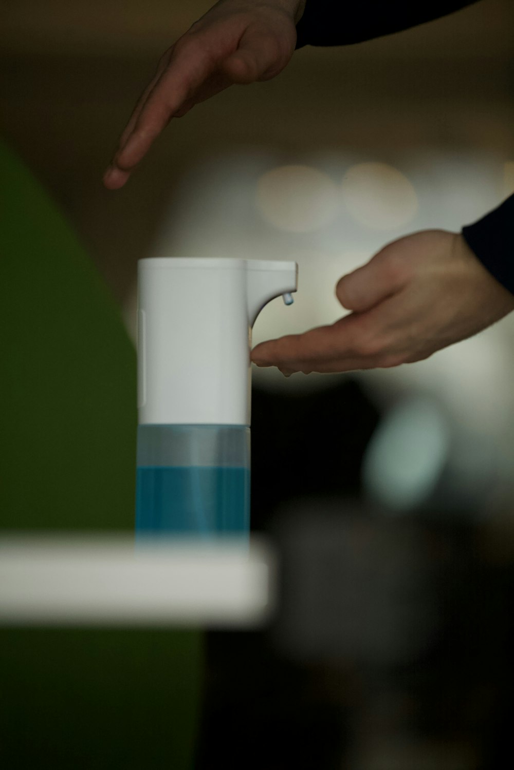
Prompt: Would the dispenser spout at (269,284) be more than 20 inches from the camera in this shot?
[A] Yes [B] No
Response: [A] Yes

Prompt: Say the depth of the automatic soap dispenser at (198,389).
[A] 59 inches [B] 34 inches
Response: [B] 34 inches

Prompt: Using depth, how far is the surface at (413,21) from the automatic soap dispenser at (198,389)?
[A] 6 inches [B] 13 inches [C] 28 inches
Response: [B] 13 inches

Prompt: Give an estimate of the distance between the surface at (366,509) and the dispenser spout at (269,284).
[A] 24 inches [B] 7 inches [C] 13 inches [D] 43 inches
Response: [B] 7 inches

Prompt: Range to the surface at (366,509)?
[A] 60 inches [B] 37 inches
Response: [B] 37 inches

